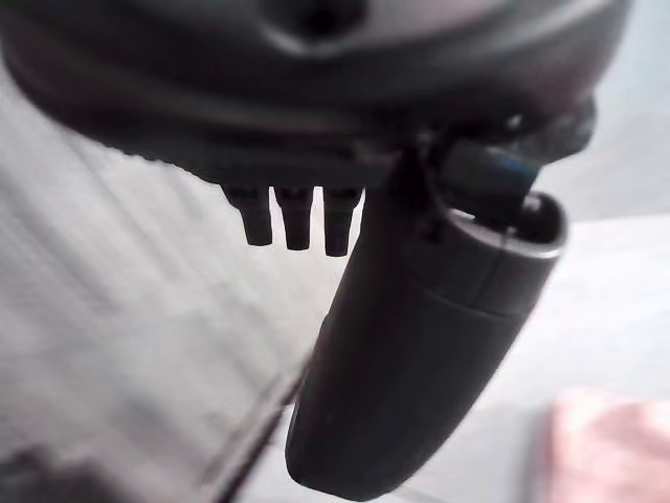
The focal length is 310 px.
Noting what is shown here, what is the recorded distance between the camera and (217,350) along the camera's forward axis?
674 millimetres

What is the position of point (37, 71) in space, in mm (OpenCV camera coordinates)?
(-64, -41, 67)

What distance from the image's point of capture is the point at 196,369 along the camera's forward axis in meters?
0.64

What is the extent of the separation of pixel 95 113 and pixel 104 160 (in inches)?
22.95

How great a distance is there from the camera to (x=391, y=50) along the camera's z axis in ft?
0.17

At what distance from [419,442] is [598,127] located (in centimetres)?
122.6

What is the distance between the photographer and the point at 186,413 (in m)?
0.63

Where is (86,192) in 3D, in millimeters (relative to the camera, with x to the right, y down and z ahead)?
(-402, -114, 511)

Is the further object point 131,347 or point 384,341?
point 131,347

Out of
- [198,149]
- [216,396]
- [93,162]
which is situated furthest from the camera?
[216,396]

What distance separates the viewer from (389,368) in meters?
0.06

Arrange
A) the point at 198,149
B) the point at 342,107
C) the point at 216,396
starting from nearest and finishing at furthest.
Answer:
the point at 342,107
the point at 198,149
the point at 216,396

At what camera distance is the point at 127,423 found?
55.3cm

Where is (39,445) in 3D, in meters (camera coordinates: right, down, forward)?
(-0.443, 0.273, 0.466)

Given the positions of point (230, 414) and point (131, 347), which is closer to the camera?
point (131, 347)

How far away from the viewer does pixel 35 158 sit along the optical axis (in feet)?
1.53

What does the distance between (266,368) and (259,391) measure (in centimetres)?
5.4

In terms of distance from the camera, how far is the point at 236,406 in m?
0.71

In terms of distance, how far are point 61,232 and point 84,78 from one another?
0.56 metres

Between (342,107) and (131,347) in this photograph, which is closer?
(342,107)

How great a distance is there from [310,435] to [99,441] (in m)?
0.64

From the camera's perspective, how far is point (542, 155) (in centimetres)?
4.5
